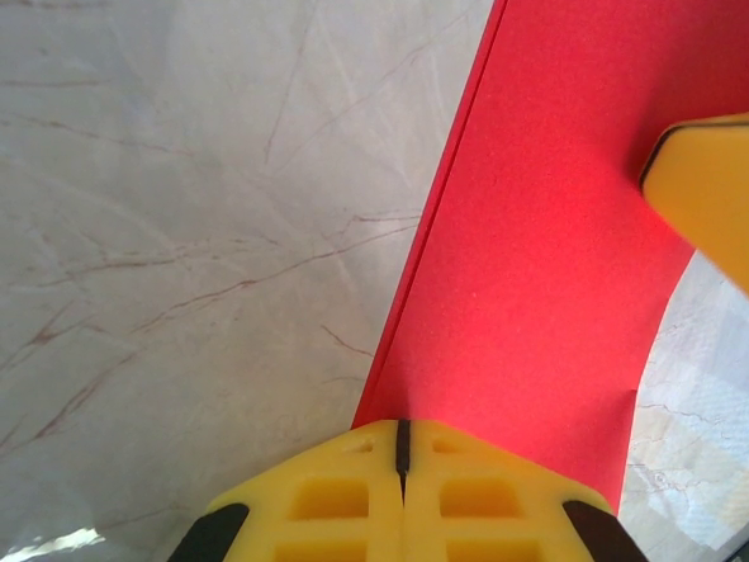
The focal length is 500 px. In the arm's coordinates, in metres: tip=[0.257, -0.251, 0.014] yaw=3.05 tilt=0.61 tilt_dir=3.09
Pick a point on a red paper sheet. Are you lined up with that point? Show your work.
Red paper sheet: pixel (541, 273)
Spot straight below the gripper: (396, 441)
Error right in the image: about 0.034 m
Error up in the image: about 0.027 m
Image right, in the arm's axes = (cos(yaw), sin(yaw)) = (cos(3.05), sin(3.05)) = (-0.996, 0.091)
Image up, in the arm's axes = (-sin(yaw), cos(yaw)) = (-0.091, -0.996)
Move = error right * image right + error up * image up = 0.034 * (-0.996, 0.091) + 0.027 * (-0.091, -0.996) = (-0.036, -0.024) m
Target = tip + move = (0.257, -0.251) + (-0.036, -0.024) = (0.221, -0.275) m
Length of the move = sqrt((-0.036)^2 + (-0.024)^2) = 0.043 m
Lined up (within 0.02 m)? 0.043 >= 0.02, so no
